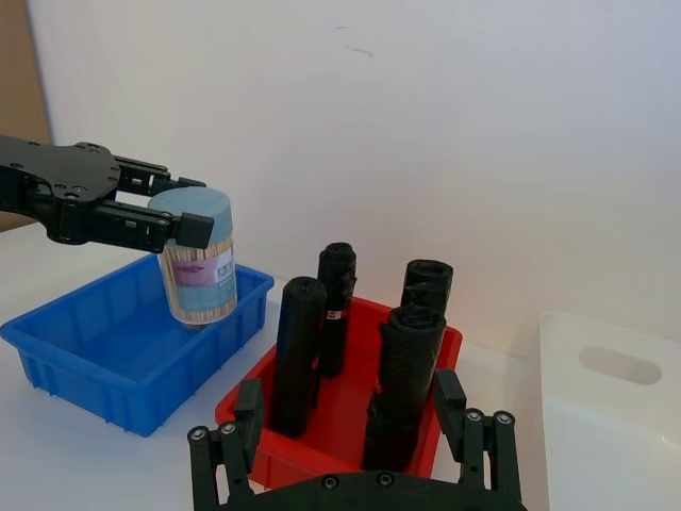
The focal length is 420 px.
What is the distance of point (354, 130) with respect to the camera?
0.554 metres

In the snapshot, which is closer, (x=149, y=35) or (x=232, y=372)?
(x=232, y=372)

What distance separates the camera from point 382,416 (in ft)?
1.179

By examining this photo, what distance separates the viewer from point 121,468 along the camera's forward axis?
1.201 ft

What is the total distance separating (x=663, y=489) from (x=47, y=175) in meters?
0.569

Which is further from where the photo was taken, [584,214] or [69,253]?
[69,253]

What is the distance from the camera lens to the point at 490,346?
589 millimetres

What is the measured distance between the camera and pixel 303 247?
656 mm

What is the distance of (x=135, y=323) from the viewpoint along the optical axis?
21.38 inches

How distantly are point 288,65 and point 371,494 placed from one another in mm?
553

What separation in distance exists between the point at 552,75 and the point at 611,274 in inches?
9.39

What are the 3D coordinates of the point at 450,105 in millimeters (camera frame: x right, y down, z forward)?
(133, -178, 496)

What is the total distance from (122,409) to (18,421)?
11.2 centimetres

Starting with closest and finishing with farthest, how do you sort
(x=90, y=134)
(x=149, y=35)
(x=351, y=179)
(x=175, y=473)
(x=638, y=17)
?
(x=175, y=473), (x=638, y=17), (x=351, y=179), (x=149, y=35), (x=90, y=134)

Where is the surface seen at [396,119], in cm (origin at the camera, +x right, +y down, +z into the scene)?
(7.3, -17.2, 52.8)

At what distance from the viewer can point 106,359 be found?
482mm

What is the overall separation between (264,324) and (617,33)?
1.690ft

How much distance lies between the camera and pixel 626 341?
449 millimetres

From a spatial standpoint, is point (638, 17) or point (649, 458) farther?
point (649, 458)

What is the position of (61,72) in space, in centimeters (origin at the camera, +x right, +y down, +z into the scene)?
(-48.1, -31.8, 72.0)

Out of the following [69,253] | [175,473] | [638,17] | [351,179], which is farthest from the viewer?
[69,253]

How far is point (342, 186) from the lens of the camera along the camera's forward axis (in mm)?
591

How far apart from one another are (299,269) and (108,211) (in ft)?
1.546
